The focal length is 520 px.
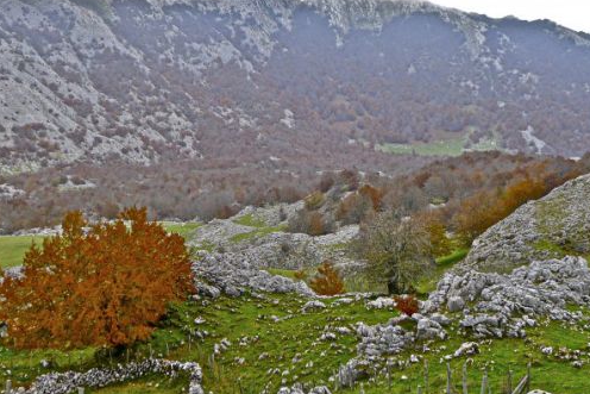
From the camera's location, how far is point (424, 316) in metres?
37.5

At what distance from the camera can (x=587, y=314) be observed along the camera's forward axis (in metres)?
36.9

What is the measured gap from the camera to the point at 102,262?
124 ft

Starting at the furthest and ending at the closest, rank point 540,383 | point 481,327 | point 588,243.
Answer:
point 588,243 → point 481,327 → point 540,383

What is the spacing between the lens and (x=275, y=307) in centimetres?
4875

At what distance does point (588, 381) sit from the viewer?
26.6 meters

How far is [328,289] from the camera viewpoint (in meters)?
74.7

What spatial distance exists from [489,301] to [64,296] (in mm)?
31120

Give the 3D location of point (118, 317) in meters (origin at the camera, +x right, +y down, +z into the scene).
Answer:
(-13.17, 8.96, 37.41)

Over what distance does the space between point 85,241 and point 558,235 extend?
234 feet

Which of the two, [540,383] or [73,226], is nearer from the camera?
[540,383]

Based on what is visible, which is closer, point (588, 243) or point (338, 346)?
point (338, 346)

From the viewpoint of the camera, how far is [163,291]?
130ft

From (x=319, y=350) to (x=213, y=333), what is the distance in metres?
10.7

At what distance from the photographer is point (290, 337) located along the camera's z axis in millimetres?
39430

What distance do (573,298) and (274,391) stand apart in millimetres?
23307

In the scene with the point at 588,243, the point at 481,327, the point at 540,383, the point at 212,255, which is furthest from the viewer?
the point at 588,243

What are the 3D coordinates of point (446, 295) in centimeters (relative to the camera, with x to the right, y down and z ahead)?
(1198, 789, 4180)

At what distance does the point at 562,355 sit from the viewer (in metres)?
30.5

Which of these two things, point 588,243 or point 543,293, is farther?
point 588,243

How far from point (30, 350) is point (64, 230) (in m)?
11.4

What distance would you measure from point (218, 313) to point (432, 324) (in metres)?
19.5

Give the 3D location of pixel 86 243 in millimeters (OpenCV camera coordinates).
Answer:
(-15933, 3544, 38413)
